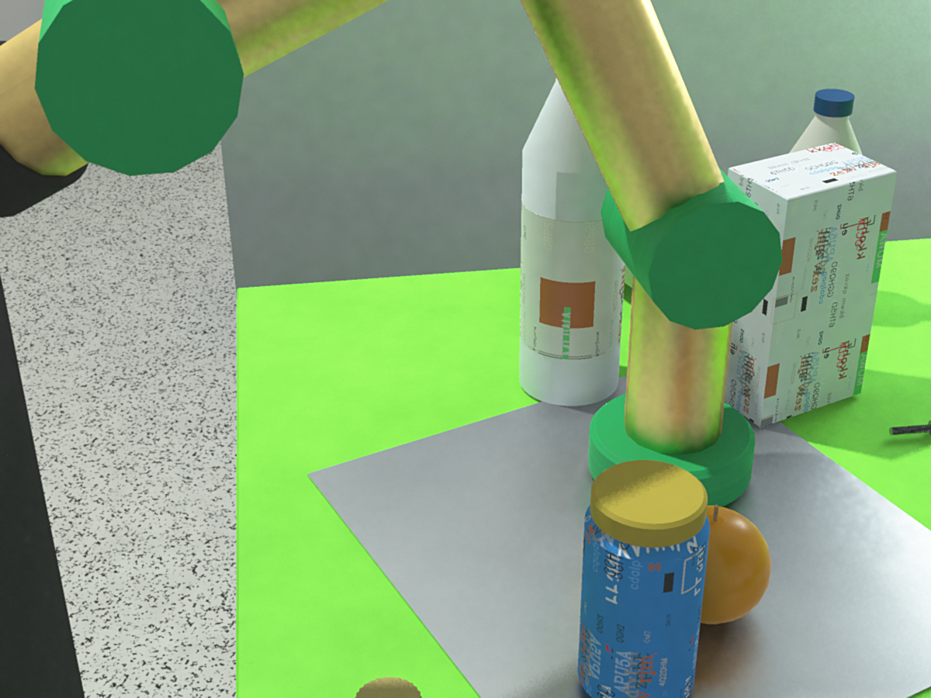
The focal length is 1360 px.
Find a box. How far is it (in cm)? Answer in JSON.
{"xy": [813, 283], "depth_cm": 93.8}
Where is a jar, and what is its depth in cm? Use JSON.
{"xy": [642, 581], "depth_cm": 68.2}
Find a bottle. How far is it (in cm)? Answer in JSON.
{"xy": [566, 267], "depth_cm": 95.0}
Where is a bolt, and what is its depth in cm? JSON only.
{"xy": [911, 429], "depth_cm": 96.8}
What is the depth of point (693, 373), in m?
0.86
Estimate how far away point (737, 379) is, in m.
0.99
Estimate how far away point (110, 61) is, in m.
0.56
